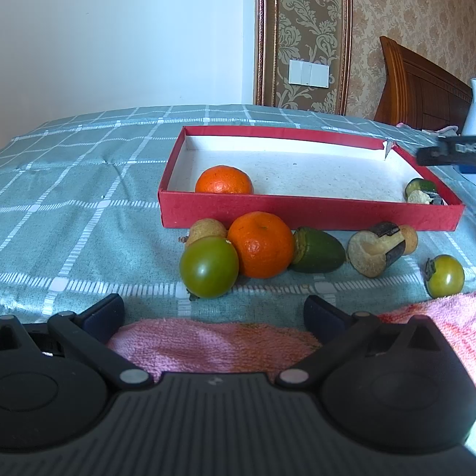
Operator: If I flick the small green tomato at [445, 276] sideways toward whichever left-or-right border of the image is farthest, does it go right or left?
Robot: left
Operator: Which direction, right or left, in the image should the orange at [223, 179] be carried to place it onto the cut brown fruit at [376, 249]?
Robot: right
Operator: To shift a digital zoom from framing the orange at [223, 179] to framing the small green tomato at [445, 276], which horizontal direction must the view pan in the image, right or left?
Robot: right
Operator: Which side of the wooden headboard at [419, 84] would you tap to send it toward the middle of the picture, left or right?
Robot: right
